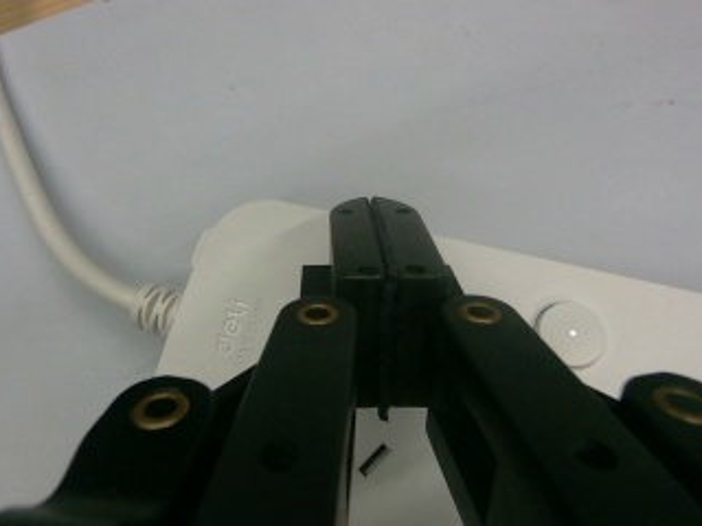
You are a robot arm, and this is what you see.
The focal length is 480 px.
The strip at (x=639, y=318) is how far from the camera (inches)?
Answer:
Maybe 4.5 inches.
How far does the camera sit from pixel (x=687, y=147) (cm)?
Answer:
16.0 centimetres.
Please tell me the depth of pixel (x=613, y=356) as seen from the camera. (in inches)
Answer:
Depth: 4.4 inches.
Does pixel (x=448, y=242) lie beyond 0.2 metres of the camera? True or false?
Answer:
false
